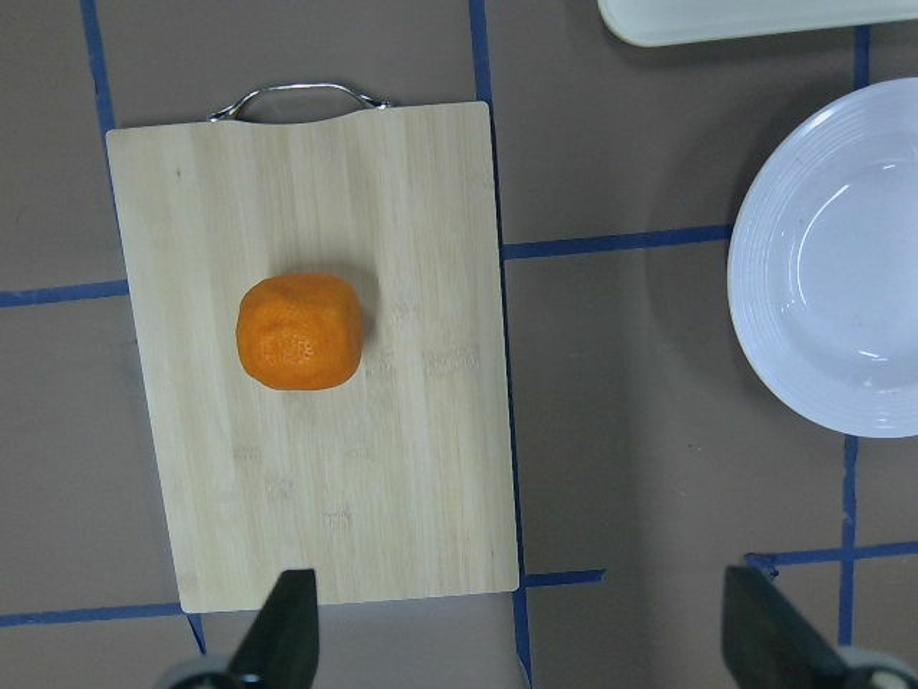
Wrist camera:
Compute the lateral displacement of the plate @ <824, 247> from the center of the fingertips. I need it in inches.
right by 8.8 in
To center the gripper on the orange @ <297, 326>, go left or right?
left
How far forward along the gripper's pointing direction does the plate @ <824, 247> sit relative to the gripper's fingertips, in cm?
about 28.4 cm
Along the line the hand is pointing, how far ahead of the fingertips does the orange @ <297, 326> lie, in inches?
about 8.7 in
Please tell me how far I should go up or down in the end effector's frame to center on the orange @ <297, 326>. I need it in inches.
up by 1.8 in
